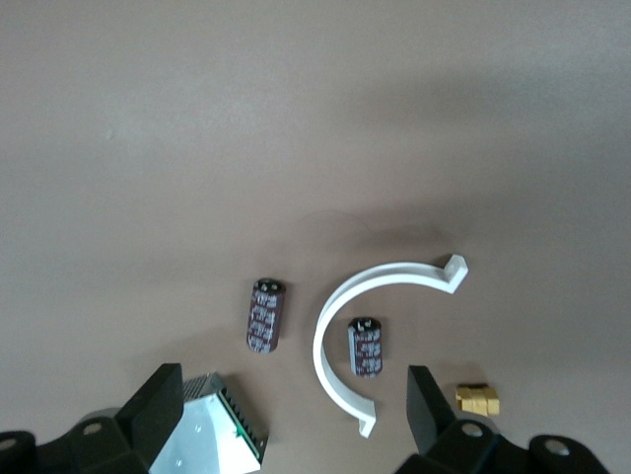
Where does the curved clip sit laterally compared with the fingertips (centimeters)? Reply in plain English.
About 2.3 centimeters right.
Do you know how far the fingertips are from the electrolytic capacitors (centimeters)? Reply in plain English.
I estimate 17.1 centimeters.
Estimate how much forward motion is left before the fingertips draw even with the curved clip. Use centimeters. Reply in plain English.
That'd be 16.5 centimeters.
